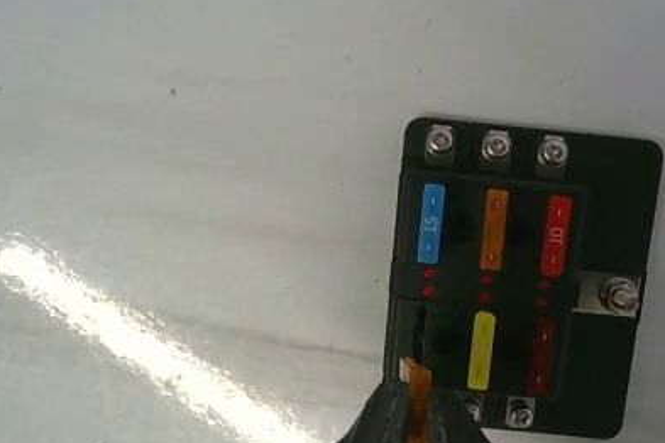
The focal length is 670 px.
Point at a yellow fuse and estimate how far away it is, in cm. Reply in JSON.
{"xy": [483, 320], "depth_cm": 17.6}
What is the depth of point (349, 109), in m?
0.183
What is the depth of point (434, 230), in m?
0.171
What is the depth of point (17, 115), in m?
0.186
